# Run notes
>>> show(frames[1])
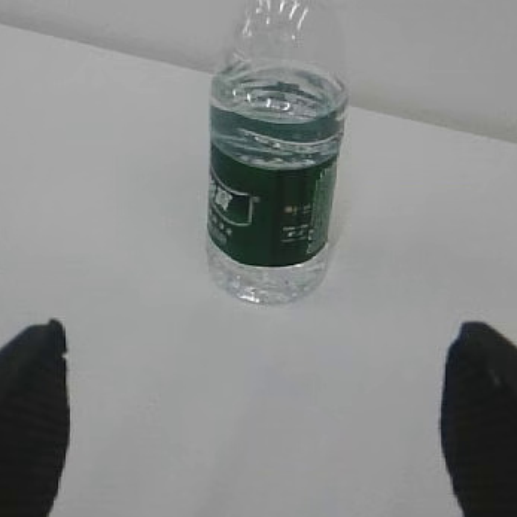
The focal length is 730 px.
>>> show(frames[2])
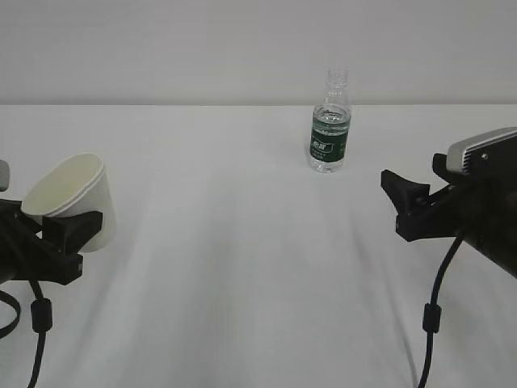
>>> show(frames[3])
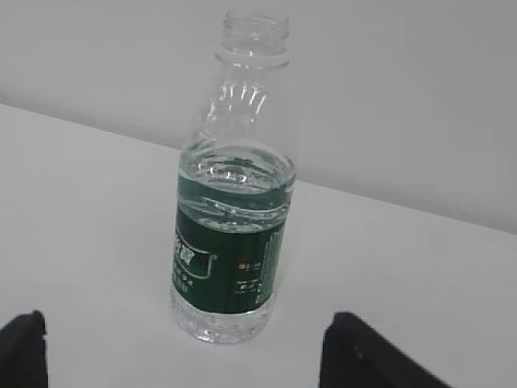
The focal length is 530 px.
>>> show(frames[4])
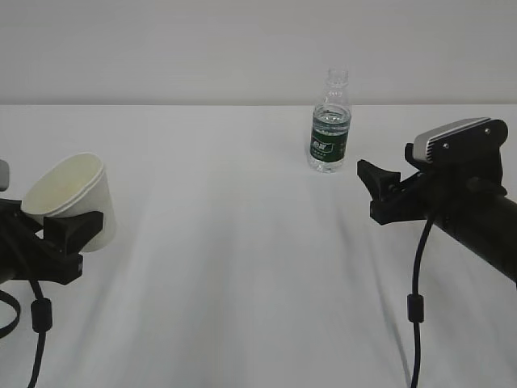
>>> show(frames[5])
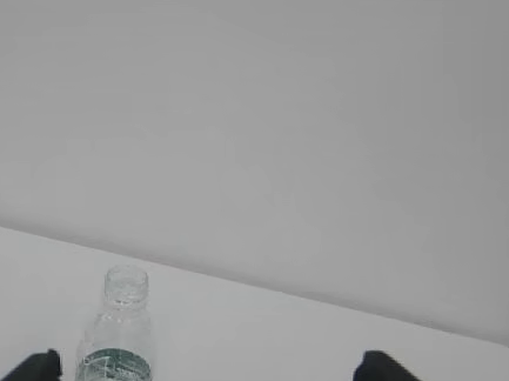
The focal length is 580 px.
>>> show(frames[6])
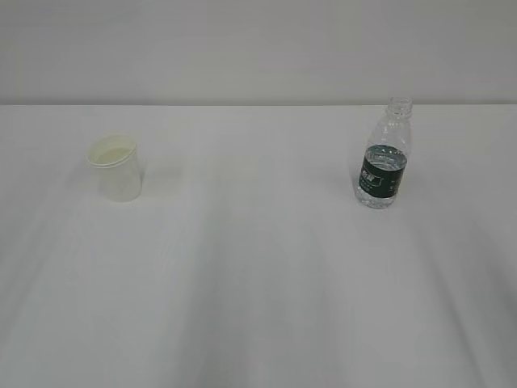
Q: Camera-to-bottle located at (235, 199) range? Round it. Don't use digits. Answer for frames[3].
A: twenty-six centimetres
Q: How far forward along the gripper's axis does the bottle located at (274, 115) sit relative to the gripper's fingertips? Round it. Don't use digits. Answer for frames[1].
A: nineteen centimetres
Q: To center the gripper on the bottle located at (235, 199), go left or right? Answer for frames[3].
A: right
